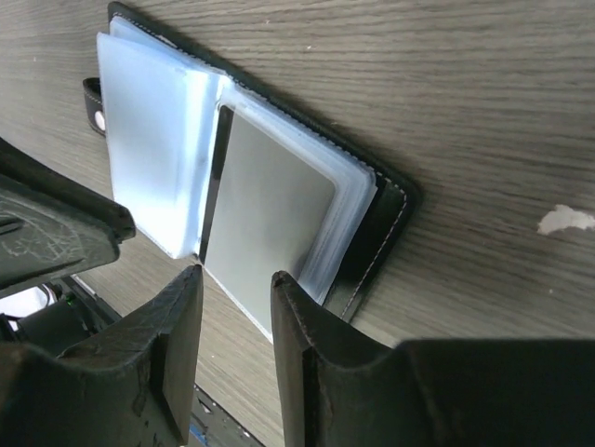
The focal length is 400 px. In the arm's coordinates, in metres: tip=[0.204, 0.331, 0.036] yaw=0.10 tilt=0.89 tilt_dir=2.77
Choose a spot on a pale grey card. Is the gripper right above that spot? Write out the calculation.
Pale grey card: at (273, 200)
Going straight down, the gripper lands at: (264, 261)
Gap right in the picture ≈ 0.004 m
Gap up in the picture ≈ 0.029 m
Picture right, in the arm's axes = (cos(yaw), sin(yaw)) = (cos(0.10), sin(0.10)) = (0.995, 0.100)
Picture up, in the arm's axes = (-sin(yaw), cos(yaw)) = (-0.100, 0.995)
Move = gap right * picture right + gap up * picture up = 0.004 * (0.995, 0.100) + 0.029 * (-0.100, 0.995) = (0.001, 0.029) m
New position = tip + move = (0.204, 0.331) + (0.001, 0.029) = (0.205, 0.360) m
Distance to move = sqrt(0.001^2 + 0.029^2) = 0.029 m
Lined up (within 0.02 m)? 0.029 >= 0.02, so no
